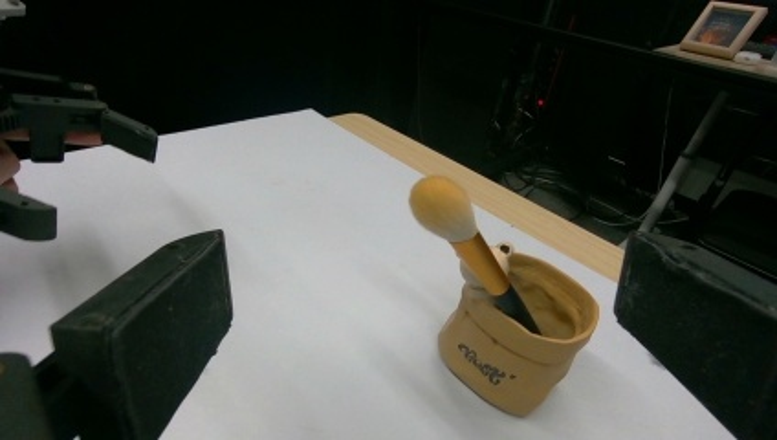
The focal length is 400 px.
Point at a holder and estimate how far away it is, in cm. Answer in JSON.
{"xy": [508, 362], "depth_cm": 23.0}
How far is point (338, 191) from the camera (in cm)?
46.0
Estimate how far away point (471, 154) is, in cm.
172.8
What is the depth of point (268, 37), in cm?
126.2
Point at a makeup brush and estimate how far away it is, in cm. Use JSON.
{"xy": [440, 206], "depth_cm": 16.7}
